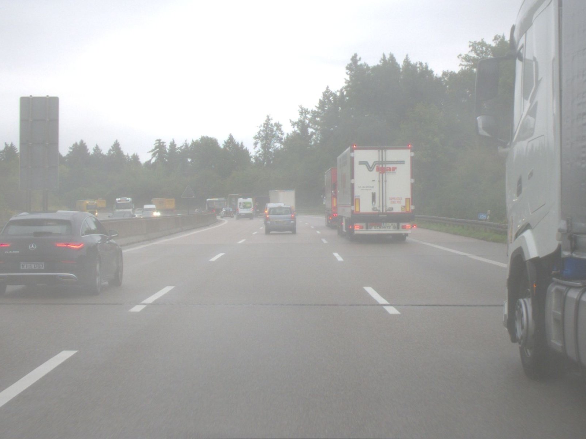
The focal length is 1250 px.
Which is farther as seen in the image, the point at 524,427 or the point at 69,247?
the point at 69,247

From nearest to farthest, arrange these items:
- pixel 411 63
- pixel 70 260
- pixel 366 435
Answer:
pixel 366 435 → pixel 70 260 → pixel 411 63

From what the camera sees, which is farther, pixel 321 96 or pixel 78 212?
pixel 321 96

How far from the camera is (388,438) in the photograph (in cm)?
827

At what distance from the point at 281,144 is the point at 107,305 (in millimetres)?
31752

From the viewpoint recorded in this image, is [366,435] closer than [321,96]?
Yes

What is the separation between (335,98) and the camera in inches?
1980

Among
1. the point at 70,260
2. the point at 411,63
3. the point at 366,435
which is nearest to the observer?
the point at 366,435

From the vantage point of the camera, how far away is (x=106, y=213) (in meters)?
18.7

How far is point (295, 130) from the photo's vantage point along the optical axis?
166ft

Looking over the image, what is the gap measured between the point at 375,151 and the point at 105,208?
106 ft

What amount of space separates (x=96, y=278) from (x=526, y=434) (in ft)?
37.6

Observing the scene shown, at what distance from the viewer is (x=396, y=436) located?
8240 millimetres

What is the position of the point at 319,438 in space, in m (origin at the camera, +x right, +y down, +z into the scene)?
(0.17, 1.44, 8.29)

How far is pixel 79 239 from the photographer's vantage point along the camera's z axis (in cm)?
1875

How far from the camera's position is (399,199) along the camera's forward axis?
5035 cm

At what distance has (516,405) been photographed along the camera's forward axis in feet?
31.3

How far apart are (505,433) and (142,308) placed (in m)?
10.2

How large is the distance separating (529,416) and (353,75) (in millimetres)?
41582

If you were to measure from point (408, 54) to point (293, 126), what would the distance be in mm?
5387

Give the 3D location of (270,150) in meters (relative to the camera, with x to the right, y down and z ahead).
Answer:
(-0.90, -2.76, 50.48)

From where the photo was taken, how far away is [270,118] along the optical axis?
50235 mm

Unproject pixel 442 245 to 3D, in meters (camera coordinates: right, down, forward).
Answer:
(6.00, 1.02, 50.25)
